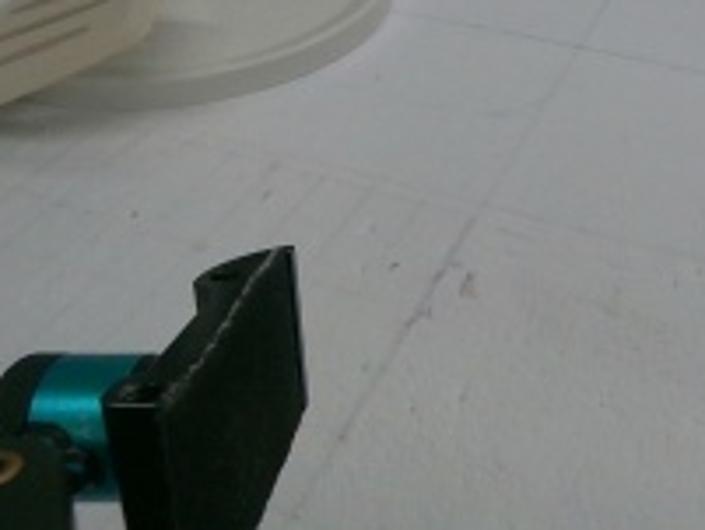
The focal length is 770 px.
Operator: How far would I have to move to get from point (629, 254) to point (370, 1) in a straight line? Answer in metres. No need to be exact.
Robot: 0.19
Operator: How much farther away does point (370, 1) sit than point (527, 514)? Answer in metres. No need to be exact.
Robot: 0.18
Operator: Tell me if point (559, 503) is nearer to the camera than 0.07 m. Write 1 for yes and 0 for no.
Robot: 0
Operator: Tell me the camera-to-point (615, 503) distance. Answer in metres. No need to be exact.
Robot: 0.18
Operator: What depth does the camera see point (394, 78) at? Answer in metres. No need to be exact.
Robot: 0.33
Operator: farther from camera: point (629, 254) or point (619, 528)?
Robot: point (629, 254)
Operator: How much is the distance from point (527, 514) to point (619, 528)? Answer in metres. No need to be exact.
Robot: 0.02
